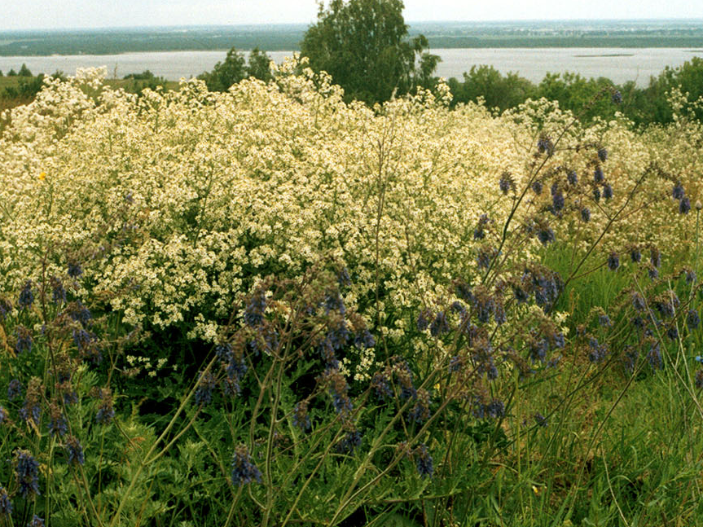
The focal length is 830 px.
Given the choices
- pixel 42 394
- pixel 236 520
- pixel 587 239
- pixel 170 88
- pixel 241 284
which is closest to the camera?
pixel 42 394

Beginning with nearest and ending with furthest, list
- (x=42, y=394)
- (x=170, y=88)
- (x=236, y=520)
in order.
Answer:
(x=42, y=394) → (x=236, y=520) → (x=170, y=88)

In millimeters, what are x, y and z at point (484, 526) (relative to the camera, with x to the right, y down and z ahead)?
(538, 1072, 3450)

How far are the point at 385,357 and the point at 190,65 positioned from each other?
224 ft

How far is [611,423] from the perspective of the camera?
4632mm

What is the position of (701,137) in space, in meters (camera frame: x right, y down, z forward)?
(5.36, -1.94, 13.04)

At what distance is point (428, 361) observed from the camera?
4.39m

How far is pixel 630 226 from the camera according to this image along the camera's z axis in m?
8.09

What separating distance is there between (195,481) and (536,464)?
1.54m

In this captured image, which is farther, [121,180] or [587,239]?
[587,239]

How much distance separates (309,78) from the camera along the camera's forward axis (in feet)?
21.1

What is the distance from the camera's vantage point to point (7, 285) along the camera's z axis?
4684 mm

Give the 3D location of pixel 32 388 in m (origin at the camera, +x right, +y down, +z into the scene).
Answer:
(-0.89, 0.35, 2.26)

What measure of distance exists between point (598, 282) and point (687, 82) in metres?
19.2

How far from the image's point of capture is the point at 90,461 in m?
3.15

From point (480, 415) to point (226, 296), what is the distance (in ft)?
5.50

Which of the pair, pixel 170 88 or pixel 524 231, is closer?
pixel 524 231

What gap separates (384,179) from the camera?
4602 mm

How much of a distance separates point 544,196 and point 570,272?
5.20 feet

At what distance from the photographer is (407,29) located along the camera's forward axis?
72.9 ft

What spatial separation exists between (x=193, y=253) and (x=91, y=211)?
1.04 metres

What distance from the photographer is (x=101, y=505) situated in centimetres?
302
